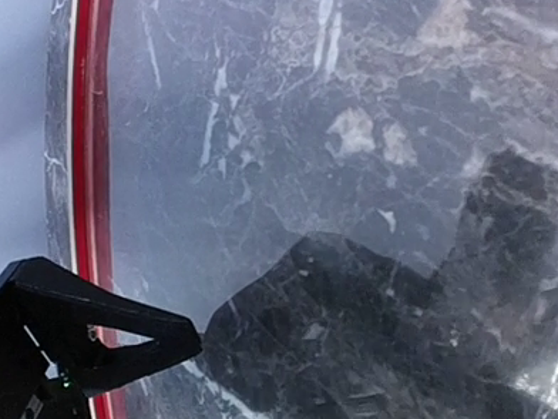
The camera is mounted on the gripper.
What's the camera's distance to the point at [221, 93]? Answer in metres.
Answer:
Looks like 0.163 metres.
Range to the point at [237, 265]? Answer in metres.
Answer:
It's 0.164 metres away.
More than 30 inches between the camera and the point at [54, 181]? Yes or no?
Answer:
No
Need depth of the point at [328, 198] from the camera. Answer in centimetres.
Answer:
Estimated at 12.2 centimetres.
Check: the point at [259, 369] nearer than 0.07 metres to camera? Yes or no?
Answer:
No
